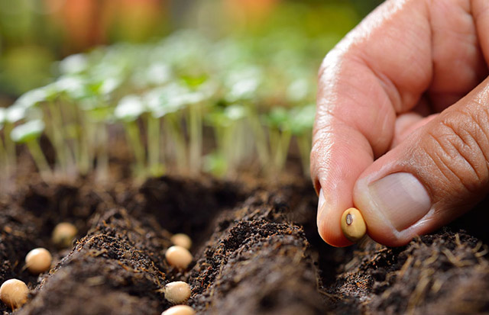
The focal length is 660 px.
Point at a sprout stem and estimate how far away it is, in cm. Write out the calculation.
Position in the image: (195, 137)
Edge pixels: (194, 174), (195, 104)
Span in the image = sqrt((195 - 194)^2 + (174 - 104)^2) = 70 px
Physical span: about 3.6 cm
Depth = focal length * physical span / span in the image = 660 * 3.6 / 70 = 33.9 cm
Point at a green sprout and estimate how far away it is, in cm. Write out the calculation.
Position in the image: (131, 126)
Edge pixels: (127, 95), (140, 174)
Span in the image = sqrt((140 - 127)^2 + (174 - 95)^2) = 80 px
Physical span: about 3.7 cm
Depth = focal length * physical span / span in the image = 660 * 3.7 / 80 = 30.5 cm
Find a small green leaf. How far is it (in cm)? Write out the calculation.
Position in the image: (27, 131)
Edge pixels: (11, 138), (43, 124)
Span in the image = sqrt((43 - 11)^2 + (138 - 124)^2) = 35 px
Physical span: about 1.6 cm
Depth = focal length * physical span / span in the image = 660 * 1.6 / 35 = 30.2 cm
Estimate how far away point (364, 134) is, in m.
0.248
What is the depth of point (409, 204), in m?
0.213
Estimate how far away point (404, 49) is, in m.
0.254
